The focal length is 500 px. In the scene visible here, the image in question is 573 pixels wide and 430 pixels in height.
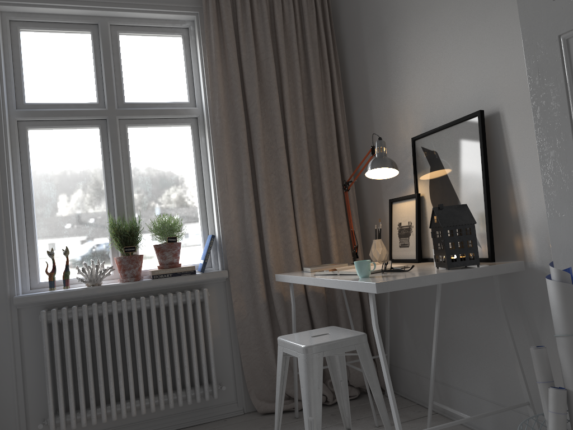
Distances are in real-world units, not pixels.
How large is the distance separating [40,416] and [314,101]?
2273mm

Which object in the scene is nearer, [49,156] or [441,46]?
[441,46]

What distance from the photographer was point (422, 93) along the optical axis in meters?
2.44

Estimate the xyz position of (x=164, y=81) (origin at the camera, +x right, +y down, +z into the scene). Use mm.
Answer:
(-734, -794, 2993)

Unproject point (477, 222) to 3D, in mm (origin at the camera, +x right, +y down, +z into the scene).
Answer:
(785, 38, 2045)

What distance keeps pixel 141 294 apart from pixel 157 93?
1188mm

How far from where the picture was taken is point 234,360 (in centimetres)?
284

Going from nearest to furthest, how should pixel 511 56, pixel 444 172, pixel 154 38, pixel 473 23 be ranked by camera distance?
pixel 511 56 → pixel 473 23 → pixel 444 172 → pixel 154 38

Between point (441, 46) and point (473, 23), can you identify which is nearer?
point (473, 23)

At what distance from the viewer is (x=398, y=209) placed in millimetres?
2563

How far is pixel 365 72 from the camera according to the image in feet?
9.63

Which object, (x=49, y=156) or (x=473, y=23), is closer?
(x=473, y=23)

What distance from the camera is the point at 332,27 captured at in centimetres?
315

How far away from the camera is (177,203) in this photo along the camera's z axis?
2952 mm

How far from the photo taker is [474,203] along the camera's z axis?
2.06m

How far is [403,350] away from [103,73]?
232 centimetres

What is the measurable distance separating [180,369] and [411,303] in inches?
52.1

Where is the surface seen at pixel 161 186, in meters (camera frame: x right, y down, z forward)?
(-0.74, -0.16, 2.93)

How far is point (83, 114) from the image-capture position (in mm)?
2774

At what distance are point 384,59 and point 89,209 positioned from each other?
1.84 m

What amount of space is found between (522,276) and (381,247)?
35.5 inches

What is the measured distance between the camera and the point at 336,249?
2.91 m

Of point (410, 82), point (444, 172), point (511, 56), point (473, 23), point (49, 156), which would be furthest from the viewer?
point (49, 156)
